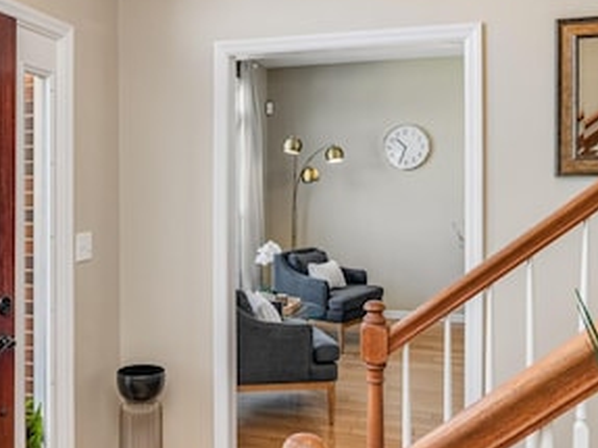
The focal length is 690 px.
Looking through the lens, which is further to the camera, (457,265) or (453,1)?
(457,265)

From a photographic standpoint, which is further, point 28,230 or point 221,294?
point 221,294

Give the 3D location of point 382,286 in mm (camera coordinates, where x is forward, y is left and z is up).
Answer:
(7447, -850, -648)

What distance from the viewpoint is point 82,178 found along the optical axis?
2.96 meters

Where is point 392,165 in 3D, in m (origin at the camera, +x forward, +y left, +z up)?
(7.34, -0.96, 0.62)

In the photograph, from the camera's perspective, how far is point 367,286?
22.9ft

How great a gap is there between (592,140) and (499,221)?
1.55 feet

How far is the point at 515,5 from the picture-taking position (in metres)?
2.87

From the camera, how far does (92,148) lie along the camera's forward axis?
3048 mm

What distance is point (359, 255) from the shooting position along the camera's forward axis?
7521 mm

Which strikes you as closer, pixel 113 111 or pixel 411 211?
pixel 113 111

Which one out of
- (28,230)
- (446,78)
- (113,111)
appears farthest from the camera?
(446,78)

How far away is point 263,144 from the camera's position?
7487 millimetres

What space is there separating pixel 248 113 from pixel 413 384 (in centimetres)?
320

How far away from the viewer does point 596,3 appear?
2.80 m

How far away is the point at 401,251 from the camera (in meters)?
7.40

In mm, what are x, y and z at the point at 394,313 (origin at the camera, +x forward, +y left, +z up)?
(7492, -982, -935)

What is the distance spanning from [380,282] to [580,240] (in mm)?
4665

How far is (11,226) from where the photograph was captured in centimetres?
246

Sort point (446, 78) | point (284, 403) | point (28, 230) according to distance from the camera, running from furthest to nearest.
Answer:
point (446, 78), point (284, 403), point (28, 230)

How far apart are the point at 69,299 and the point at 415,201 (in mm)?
5002

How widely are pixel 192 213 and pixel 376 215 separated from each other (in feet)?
14.4

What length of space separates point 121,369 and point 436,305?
5.56 feet
